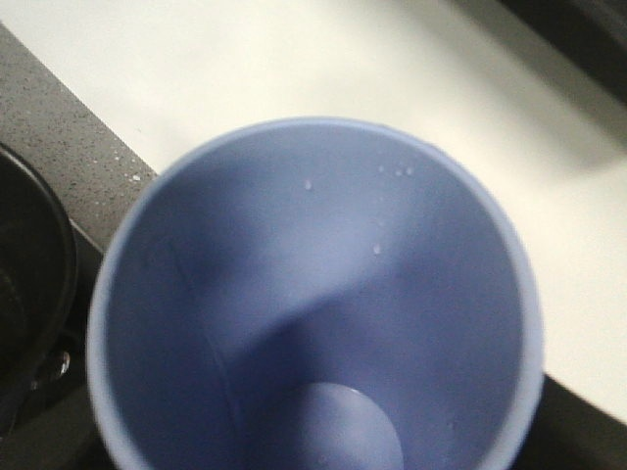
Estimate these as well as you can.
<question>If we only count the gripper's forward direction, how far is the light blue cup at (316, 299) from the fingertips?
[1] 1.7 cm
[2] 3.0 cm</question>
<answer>1</answer>
